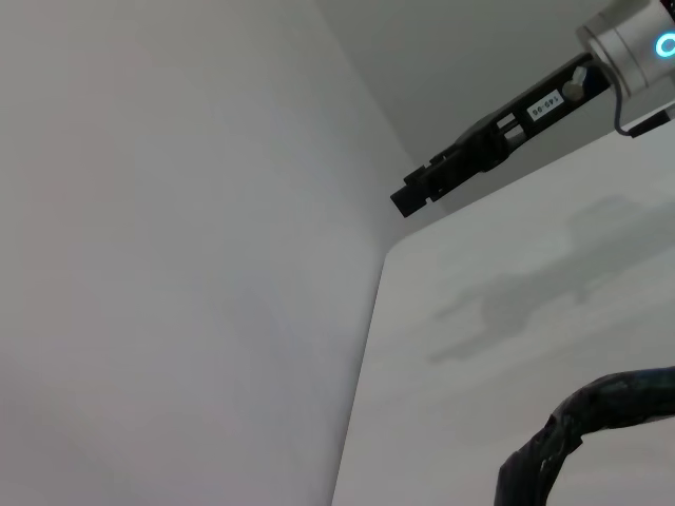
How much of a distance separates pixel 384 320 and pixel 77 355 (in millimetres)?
344

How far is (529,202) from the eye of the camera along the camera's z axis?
641 mm

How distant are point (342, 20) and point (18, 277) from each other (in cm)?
64.3

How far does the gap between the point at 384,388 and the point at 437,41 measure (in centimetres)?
50.9

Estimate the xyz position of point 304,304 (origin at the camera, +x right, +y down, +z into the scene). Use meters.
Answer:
(-0.023, 0.043, 0.572)

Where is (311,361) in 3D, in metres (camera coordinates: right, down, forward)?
(-0.016, 0.090, 0.546)

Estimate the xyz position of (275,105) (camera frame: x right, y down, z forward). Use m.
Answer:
(-0.057, -0.157, 0.672)

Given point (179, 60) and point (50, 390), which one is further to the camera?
point (179, 60)

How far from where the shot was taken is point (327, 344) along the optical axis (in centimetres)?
58.0

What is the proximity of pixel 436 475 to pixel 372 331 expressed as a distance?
0.21m

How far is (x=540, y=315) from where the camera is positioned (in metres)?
0.50

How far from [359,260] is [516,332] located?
246mm

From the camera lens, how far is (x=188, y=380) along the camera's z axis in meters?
0.41

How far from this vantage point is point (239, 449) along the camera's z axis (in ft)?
1.40

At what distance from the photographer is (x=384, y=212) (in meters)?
0.84

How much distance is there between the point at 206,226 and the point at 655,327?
316 millimetres

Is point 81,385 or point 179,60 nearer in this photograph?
point 81,385

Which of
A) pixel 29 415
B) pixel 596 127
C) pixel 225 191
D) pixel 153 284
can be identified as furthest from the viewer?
pixel 596 127

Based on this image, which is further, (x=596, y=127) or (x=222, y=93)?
(x=596, y=127)

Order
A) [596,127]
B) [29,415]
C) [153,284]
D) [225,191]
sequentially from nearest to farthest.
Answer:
[29,415] < [153,284] < [225,191] < [596,127]

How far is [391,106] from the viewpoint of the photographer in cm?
90.9

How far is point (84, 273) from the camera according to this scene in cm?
36.3

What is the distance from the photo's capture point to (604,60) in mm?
397
